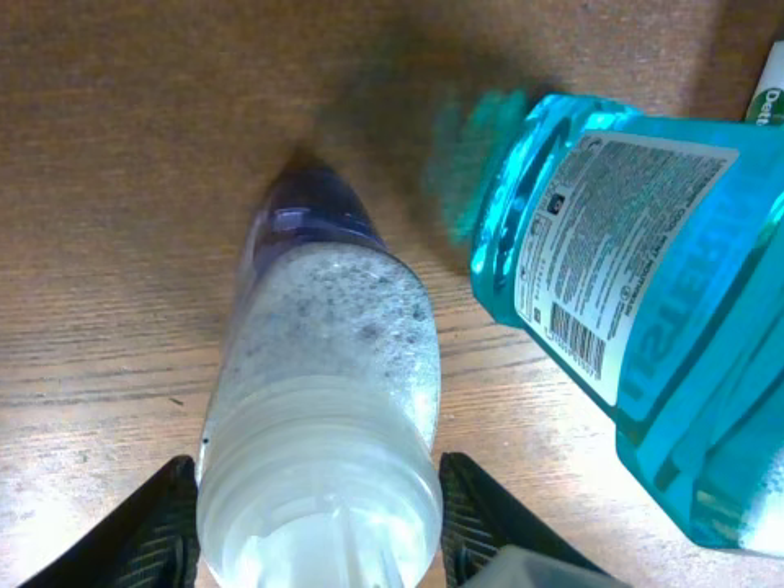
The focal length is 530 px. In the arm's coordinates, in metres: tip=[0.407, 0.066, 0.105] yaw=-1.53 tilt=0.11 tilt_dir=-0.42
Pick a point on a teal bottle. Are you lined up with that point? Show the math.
Teal bottle: pixel (652, 226)
Where the gripper would land: (319, 482)
Offset right in the image ≈ 0.070 m
Offset up in the image ≈ 0.041 m
Image right, in the arm's axes = (cos(yaw), sin(yaw)) = (cos(-1.53), sin(-1.53)) = (0.041, -0.999)
Image up, in the arm's axes = (-sin(yaw), cos(yaw)) = (0.999, 0.041)
Move = offset right · image right + offset up · image up = 0.070 · (0.041, -0.999) + 0.041 · (0.999, 0.041) = (0.044, -0.068) m
Goal = tip + move = (0.407, 0.066) + (0.044, -0.068) = (0.451, -0.002) m
Length of the move = √(0.044² + (-0.068)²) = 0.081 m
Lined up (within 0.02 m)? 0.081 ≥ 0.02, so no
